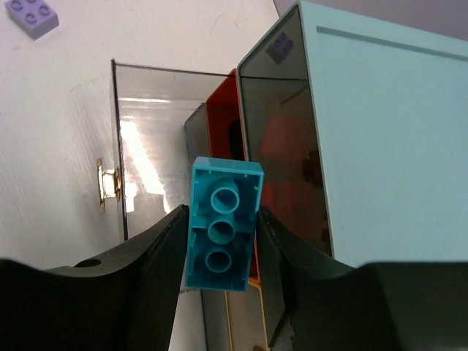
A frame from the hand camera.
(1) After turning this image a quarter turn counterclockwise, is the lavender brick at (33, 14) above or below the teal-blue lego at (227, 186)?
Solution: below
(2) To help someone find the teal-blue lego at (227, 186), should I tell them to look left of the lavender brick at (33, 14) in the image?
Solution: no
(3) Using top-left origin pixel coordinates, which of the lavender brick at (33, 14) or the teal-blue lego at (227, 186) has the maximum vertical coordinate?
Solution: the teal-blue lego
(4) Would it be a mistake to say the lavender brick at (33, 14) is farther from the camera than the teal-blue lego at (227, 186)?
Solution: no
